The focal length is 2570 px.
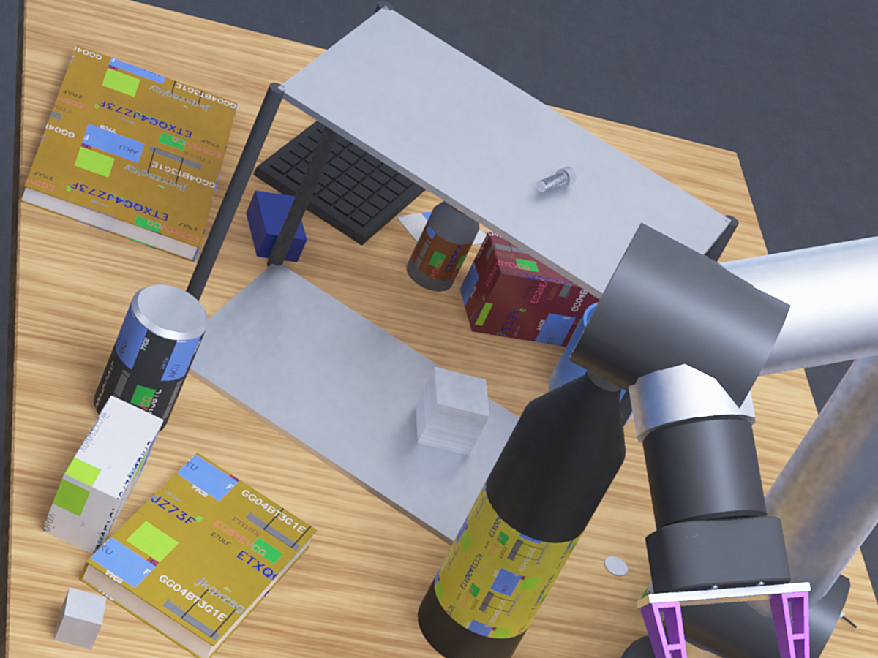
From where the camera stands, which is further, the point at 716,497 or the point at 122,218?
the point at 122,218

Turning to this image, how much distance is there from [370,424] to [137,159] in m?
0.36

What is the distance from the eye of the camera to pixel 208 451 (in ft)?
7.20

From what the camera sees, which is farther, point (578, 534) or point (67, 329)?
point (67, 329)

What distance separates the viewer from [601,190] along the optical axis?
7.039 ft

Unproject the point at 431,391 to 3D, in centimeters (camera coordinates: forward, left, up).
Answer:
(229.3, 0.7, -5.6)

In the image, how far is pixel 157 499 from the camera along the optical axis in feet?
6.88

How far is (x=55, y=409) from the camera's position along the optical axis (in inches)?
85.21

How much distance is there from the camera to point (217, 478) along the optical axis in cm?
214.2

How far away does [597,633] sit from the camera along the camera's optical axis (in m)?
2.20

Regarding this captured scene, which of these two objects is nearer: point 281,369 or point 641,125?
point 281,369

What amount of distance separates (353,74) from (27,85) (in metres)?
0.48

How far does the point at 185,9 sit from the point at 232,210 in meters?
1.91

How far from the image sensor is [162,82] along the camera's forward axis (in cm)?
254.4

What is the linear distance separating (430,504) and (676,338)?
0.59m

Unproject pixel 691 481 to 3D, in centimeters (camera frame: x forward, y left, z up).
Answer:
(168.4, -16.6, -10.0)

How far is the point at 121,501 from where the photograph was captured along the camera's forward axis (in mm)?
2048
